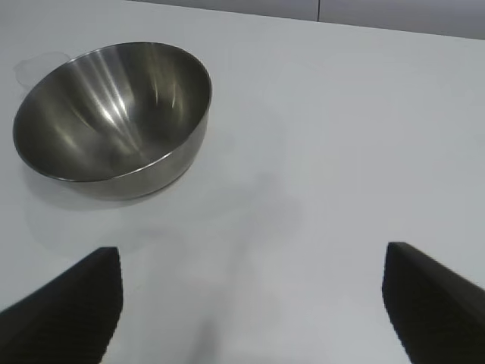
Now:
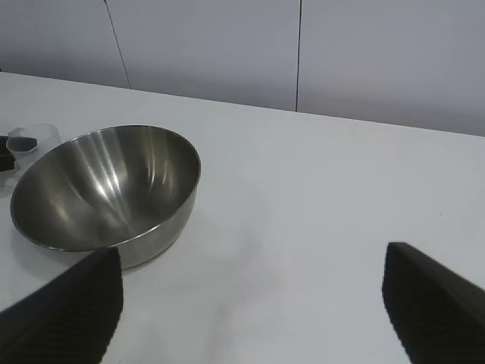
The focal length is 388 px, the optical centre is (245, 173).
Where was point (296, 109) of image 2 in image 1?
[318, 18]
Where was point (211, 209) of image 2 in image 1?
[225, 134]
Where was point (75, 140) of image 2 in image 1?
[73, 61]
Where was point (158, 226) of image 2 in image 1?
[169, 154]
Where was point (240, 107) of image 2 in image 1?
[253, 17]
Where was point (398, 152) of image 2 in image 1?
[430, 64]
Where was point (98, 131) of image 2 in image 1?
[98, 50]
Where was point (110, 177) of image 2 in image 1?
[115, 101]
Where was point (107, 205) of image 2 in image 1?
[115, 132]
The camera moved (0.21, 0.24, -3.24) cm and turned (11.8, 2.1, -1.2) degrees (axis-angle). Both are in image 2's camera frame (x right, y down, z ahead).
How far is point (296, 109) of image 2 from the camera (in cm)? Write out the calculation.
Match in image 1: (318, 18)
Lens distortion: small
Corrected for the turn = (318, 18) rotated by (-11.8, -2.1, 1.2) degrees = (302, 107)
Disparity in x = 302 - 296 = 6 px, too small to triangulate
Estimated depth ≈ 78.0 cm
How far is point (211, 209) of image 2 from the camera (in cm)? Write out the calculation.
Match in image 1: (225, 134)
Lens distortion: small
Corrected for the turn = (225, 134) rotated by (-11.8, -2.1, 1.2) degrees = (211, 214)
Disparity in y = 214 - 209 = 5 px, too small to triangulate
Estimated depth ≈ 53.6 cm
